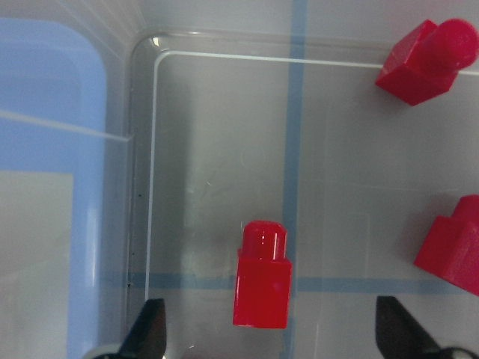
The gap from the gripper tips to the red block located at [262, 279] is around 0.032 m.
